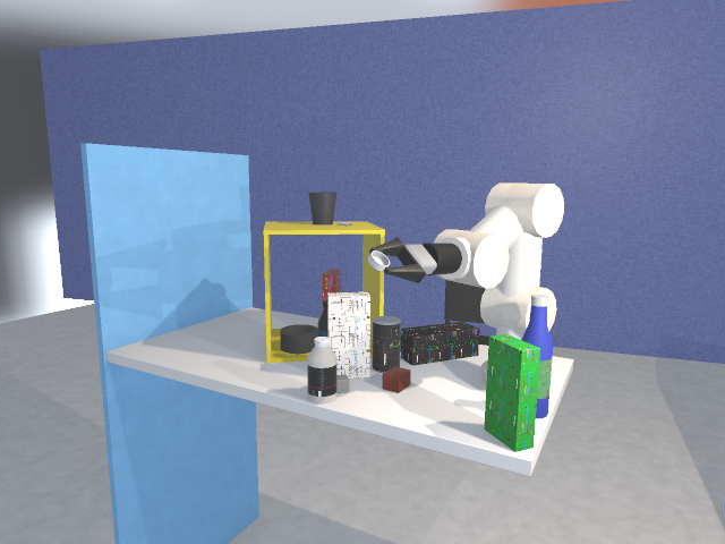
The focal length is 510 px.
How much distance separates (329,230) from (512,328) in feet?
1.555

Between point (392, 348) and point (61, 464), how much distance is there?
1935mm

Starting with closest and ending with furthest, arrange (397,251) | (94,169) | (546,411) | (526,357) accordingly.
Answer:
(526,357) < (397,251) < (546,411) < (94,169)

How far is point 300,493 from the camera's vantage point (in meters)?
2.081

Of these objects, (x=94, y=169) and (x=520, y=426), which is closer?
(x=520, y=426)

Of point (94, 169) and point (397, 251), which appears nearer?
point (397, 251)

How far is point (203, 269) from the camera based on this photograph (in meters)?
1.576

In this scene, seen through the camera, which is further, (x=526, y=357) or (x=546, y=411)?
(x=546, y=411)

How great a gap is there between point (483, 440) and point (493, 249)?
0.359 metres

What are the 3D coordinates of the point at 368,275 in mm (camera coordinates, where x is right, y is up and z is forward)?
(18, -11, 1405)

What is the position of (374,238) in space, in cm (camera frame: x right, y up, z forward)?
(3.2, 8.6, 131.2)

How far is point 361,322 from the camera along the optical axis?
44.27 inches

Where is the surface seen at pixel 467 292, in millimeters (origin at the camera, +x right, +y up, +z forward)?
(554, -111, 2663)

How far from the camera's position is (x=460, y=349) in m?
1.273

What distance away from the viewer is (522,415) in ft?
2.707

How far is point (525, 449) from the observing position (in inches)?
33.06

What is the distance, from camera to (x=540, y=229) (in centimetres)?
100.4

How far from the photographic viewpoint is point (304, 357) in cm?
125.2

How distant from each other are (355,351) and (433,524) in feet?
3.659

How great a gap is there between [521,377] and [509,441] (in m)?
0.119

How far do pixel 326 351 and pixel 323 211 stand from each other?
45.4 cm

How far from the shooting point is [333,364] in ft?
3.320

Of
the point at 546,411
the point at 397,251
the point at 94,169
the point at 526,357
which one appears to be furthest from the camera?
the point at 94,169
